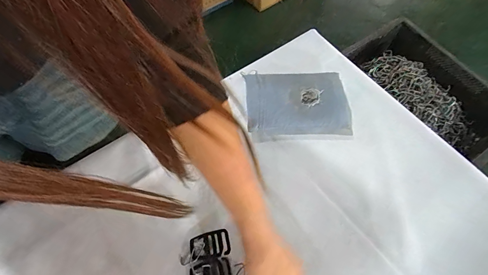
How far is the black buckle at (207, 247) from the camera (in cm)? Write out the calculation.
Edge pixels: (189, 248), (229, 241)
Real span ~ 5.6 cm
Apparent span = sqrt((229 - 189)**2 + (248 - 241)**2) = 41 px
Focal length ~ 300 px
Distance = focal length * real span / apparent span = 300 * 5.6 / 41 = 41.0 cm
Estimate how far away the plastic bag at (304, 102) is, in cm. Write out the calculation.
Edge pixels: (246, 107), (348, 102)
Real span ~ 17.4 cm
Apparent span = sqrt((348 - 246)**2 + (107 - 102)**2) = 102 px
Distance = focal length * real span / apparent span = 300 * 17.4 / 102 = 51.2 cm
